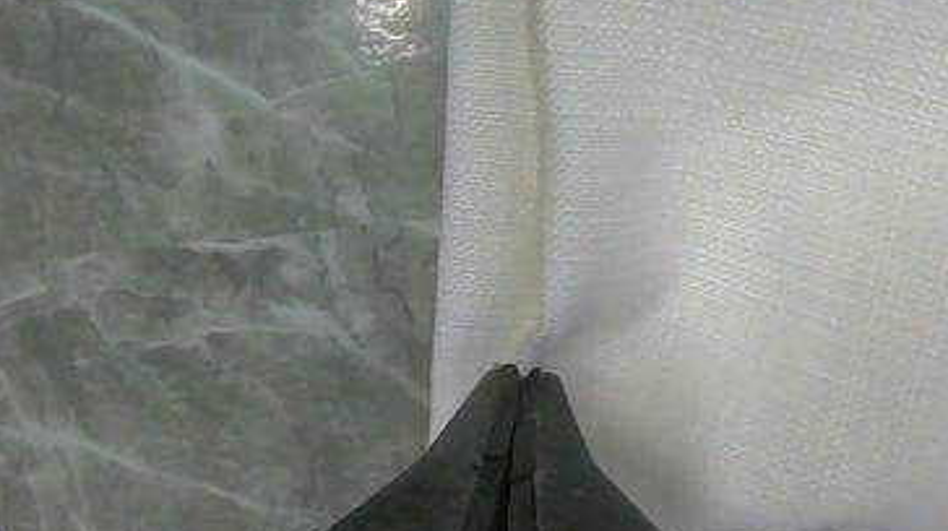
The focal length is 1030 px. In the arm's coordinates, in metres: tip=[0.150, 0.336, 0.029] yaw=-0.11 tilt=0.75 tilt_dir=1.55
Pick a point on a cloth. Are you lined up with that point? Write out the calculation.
Cloth: pixel (910, 157)
Where the gripper would land if lowered straight down: (530, 376)
Gap right in the image ~ 0.057 m
Gap up in the image ~ 0.034 m
Image right, in the arm's axes = (cos(yaw), sin(yaw)) = (cos(-0.11), sin(-0.11)) = (0.994, -0.110)
Image up, in the arm's axes = (-sin(yaw), cos(yaw)) = (0.110, 0.994)
Move = gap right * image right + gap up * image up = 0.057 * (0.994, -0.110) + 0.034 * (0.110, 0.994) = (0.060, 0.028) m
New position = tip + move = (0.150, 0.336) + (0.060, 0.028) = (0.210, 0.364) m
Distance to move = sqrt(0.060**2 + 0.028**2) = 0.066 m
Lined up (within 0.02 m)? 0.066 >= 0.02, so no
